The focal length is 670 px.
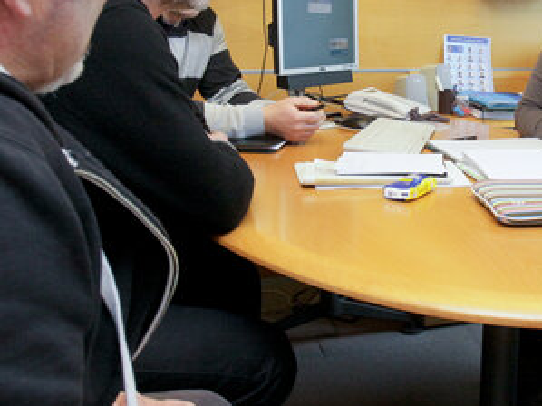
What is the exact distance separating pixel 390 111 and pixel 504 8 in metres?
1.13

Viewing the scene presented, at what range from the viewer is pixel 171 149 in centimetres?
108

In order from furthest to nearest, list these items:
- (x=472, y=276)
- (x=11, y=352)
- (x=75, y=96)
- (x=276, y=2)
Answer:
(x=276, y=2) → (x=75, y=96) → (x=472, y=276) → (x=11, y=352)

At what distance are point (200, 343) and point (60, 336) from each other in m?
0.78

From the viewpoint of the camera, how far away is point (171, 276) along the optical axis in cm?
83

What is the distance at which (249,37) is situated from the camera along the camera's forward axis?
2669 millimetres

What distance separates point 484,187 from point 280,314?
5.32ft

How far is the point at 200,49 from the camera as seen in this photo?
228 centimetres

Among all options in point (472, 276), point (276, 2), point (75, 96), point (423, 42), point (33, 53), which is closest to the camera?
point (33, 53)

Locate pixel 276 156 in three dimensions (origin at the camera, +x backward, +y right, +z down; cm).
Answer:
(-162, 2, -11)

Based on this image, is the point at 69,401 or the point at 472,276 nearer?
the point at 69,401

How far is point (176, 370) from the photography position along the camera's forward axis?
1.24m

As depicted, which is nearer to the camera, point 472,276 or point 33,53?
point 33,53

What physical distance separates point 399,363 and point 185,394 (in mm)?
1282

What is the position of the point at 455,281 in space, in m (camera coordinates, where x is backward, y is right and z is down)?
(-0.84, 0.24, 0.10)

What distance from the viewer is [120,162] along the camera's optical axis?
3.68ft

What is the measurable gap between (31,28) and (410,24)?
7.76 ft

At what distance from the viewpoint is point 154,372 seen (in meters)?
1.22

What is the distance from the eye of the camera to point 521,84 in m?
2.89

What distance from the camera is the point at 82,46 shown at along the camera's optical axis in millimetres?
692

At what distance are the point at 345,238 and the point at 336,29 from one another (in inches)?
58.3

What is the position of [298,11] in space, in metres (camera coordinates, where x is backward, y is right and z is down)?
(-2.10, 0.09, -0.61)

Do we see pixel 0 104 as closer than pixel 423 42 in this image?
Yes
